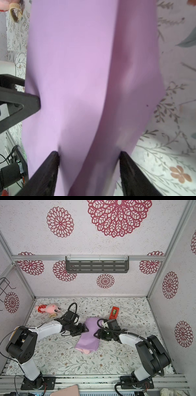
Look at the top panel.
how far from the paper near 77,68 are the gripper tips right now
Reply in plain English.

The straight-line distance between the gripper tips and the paper near 77,68 is 7.2 centimeters.

